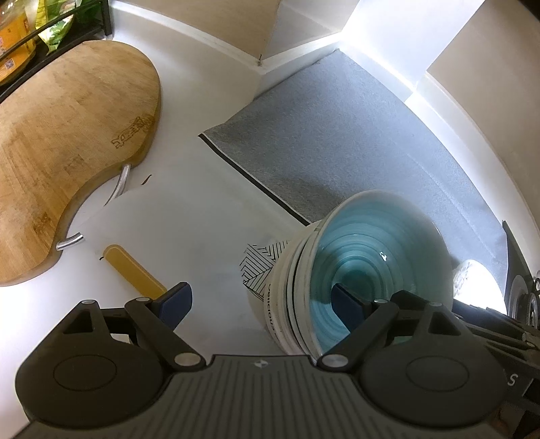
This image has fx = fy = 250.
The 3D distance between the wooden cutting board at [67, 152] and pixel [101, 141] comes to 0.037 metres.
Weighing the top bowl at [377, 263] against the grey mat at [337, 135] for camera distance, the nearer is the top bowl.
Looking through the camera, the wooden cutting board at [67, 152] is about 0.172 metres away.
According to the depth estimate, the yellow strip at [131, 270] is 0.164 metres from the camera.
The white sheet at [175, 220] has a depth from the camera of 0.191 metres.
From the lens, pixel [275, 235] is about 0.206 metres away.
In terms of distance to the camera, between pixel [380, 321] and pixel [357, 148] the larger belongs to pixel [357, 148].
